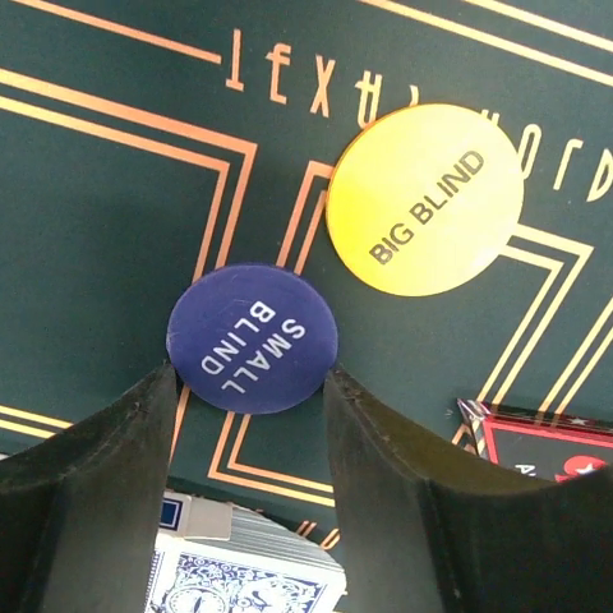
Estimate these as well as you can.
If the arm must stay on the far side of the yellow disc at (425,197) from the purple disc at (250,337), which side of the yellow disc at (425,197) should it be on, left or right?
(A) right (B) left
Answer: (A)
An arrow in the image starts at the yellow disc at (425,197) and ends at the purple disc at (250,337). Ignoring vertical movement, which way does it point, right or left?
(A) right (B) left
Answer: (B)
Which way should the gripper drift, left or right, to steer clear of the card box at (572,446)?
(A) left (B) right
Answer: (A)
